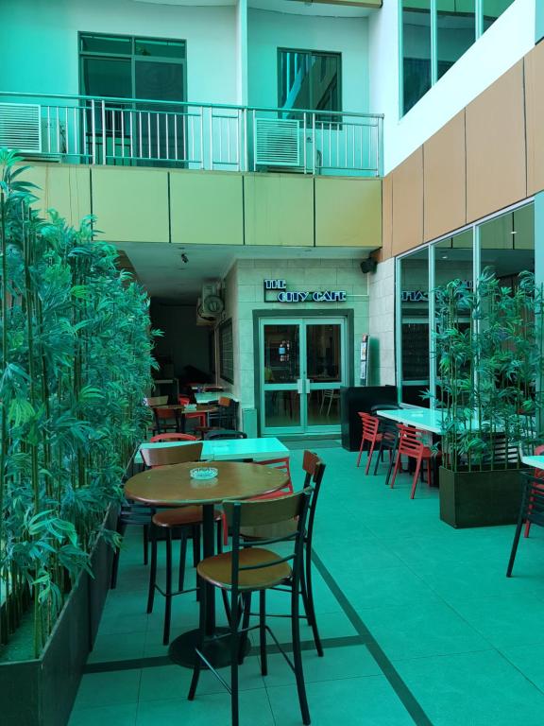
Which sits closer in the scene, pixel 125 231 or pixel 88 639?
pixel 88 639

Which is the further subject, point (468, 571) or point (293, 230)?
point (293, 230)

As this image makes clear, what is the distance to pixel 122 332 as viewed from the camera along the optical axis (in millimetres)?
4371

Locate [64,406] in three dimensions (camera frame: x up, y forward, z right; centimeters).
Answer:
(-19, 228, -87)

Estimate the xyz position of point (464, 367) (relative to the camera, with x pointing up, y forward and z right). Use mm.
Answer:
(-43, 5492, 1954)

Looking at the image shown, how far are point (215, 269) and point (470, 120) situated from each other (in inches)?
247

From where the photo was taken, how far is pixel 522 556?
3992 millimetres

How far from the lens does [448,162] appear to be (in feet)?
22.0

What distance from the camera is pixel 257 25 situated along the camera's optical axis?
973cm

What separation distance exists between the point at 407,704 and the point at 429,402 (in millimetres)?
5938

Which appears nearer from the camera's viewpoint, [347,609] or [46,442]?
[46,442]

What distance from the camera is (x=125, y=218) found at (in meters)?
8.05

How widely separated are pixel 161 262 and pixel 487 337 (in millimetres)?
6944

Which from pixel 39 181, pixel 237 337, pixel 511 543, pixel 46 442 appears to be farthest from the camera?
pixel 237 337

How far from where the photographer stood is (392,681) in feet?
8.26

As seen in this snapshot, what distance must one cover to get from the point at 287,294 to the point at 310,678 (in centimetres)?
726

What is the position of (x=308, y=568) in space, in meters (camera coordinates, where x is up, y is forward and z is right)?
(-1.06, 2.78, 0.19)

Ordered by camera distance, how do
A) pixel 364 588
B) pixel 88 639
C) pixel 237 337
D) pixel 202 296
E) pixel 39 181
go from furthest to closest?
pixel 202 296 > pixel 237 337 > pixel 39 181 > pixel 364 588 > pixel 88 639

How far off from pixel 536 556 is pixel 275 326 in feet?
20.2

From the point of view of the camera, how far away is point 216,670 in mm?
2631

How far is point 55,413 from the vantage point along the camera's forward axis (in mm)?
2131

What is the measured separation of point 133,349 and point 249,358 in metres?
4.02

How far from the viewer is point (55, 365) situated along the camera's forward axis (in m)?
2.01
